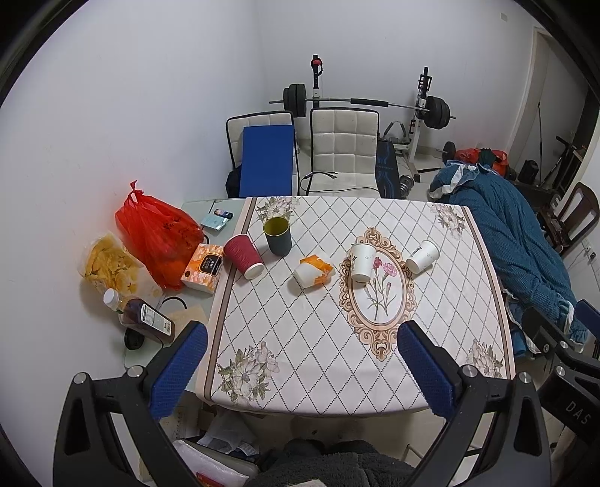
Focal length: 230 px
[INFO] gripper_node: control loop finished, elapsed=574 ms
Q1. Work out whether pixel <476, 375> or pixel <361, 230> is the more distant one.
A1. pixel <361, 230>

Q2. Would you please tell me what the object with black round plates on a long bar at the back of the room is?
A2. A barbell

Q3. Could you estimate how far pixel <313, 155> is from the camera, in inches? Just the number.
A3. 52.3

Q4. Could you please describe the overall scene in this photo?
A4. A table with a patterned cloth stands in a white-walled room, with several cups on it and bags and a bottle along its left side. Behind it are padded white chairs and a barbell on a rack, and a blue cloth is draped at the right. Dark gripper parts with blue pads show in the foreground.

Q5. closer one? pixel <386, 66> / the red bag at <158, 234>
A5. red bag at <158, 234>

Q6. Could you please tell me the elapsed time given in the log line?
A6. 574 ms

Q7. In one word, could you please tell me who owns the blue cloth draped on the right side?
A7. Unknown

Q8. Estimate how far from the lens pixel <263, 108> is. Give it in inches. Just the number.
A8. 71.4

